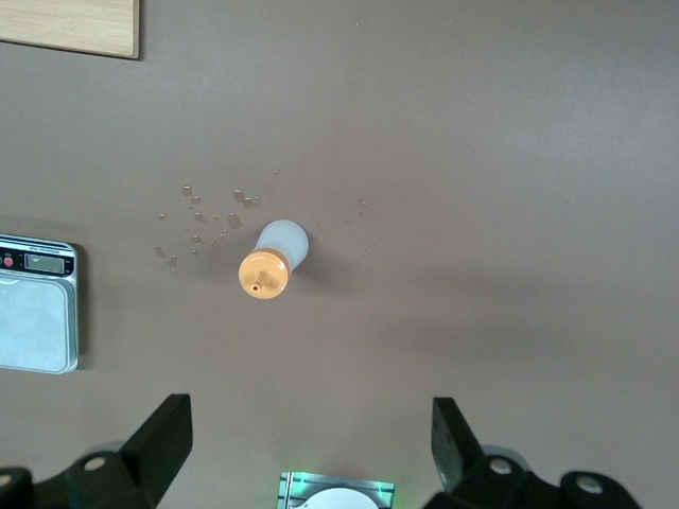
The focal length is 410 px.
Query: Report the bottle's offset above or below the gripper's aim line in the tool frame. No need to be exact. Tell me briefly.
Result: Should be 3 centimeters up.
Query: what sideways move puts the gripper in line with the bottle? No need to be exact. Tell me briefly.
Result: Looks like 6 centimeters left.
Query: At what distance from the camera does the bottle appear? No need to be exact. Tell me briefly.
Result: Approximately 48 centimeters.
